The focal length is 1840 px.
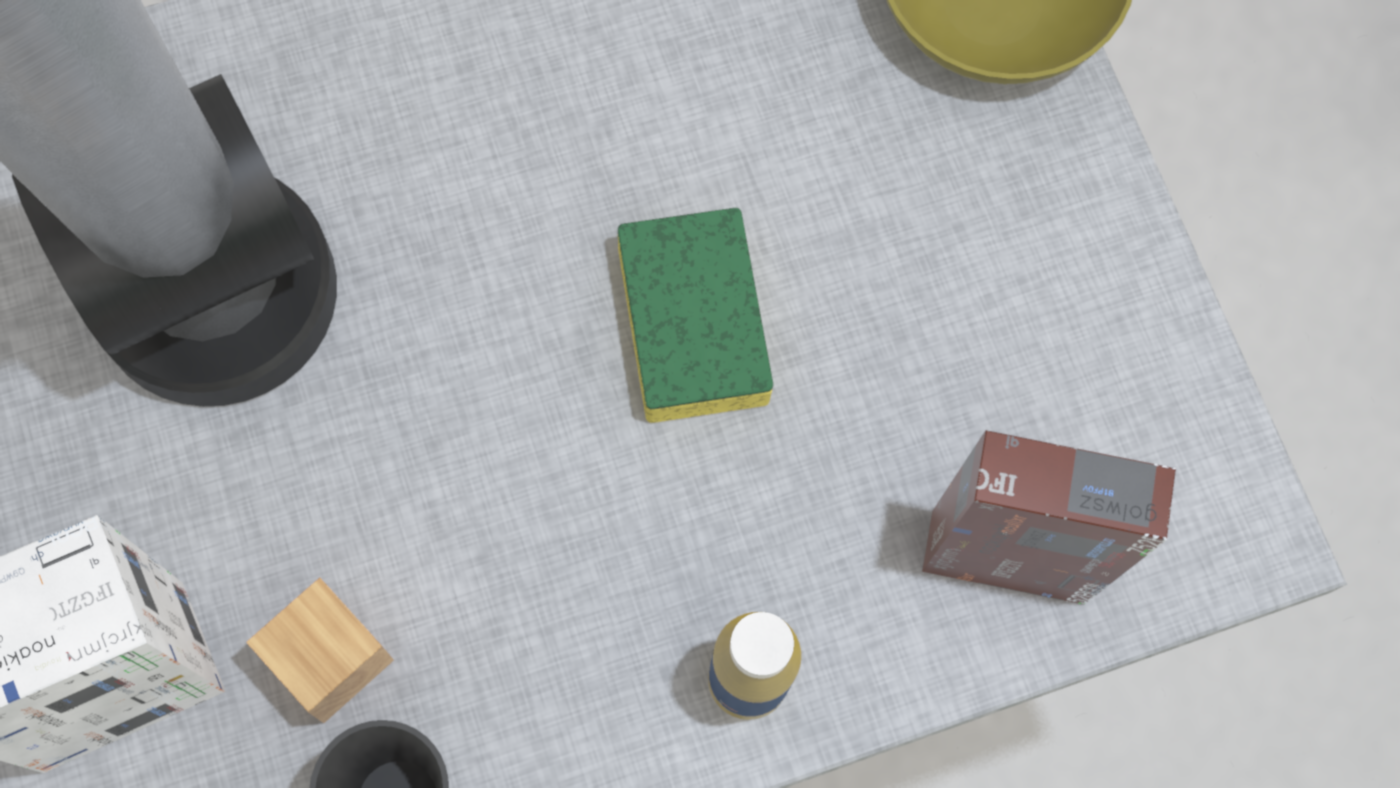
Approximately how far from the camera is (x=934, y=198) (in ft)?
3.564

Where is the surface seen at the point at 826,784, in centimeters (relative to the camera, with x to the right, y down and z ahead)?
(12.5, 38.4, 181.1)

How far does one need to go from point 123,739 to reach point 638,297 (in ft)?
1.199

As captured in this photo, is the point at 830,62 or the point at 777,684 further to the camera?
the point at 830,62

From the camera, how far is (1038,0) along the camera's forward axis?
3.680 feet

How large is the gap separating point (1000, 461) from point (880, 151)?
0.291 metres

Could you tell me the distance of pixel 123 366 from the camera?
39.71 inches

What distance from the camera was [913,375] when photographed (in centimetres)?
105.4

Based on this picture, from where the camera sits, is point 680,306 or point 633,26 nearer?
point 680,306

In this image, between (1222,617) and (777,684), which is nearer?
(777,684)

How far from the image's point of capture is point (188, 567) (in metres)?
1.010

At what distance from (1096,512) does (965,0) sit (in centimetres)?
39.5

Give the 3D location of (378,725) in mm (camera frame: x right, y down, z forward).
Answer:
(-159, 164, 912)

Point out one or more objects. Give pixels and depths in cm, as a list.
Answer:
- box (92,646): 83.1 cm

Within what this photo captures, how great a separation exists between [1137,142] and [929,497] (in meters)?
0.256

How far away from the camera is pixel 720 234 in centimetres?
103.9

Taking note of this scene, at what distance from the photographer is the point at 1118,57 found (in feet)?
6.728

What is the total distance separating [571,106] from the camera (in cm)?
109.7
